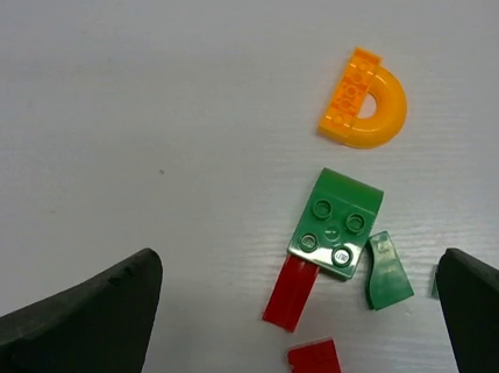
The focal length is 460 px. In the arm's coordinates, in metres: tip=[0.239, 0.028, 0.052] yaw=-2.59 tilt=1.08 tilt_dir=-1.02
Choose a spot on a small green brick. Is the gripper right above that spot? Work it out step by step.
Small green brick: at (330, 236)
Spot straight below the gripper: (299, 270)
Offset right in the picture: about 0.014 m
Offset up in the picture: about 0.014 m
Picture right, in the arm's axes = (cos(yaw), sin(yaw)) = (cos(-2.59), sin(-2.59)) = (-0.852, -0.524)
Picture up, in the arm's axes = (-sin(yaw), cos(yaw)) = (0.524, -0.852)
Move = offset right * picture right + offset up * picture up = 0.014 * (-0.852, -0.524) + 0.014 * (0.524, -0.852) = (-0.005, -0.019) m
New position = tip + move = (0.239, 0.028) + (-0.005, -0.019) = (0.234, 0.009) m
Distance to move = sqrt((-0.005)^2 + (-0.019)^2) = 0.01965 m
Lined up (within 0.02 m)? 0.01965 < 0.02, so yes
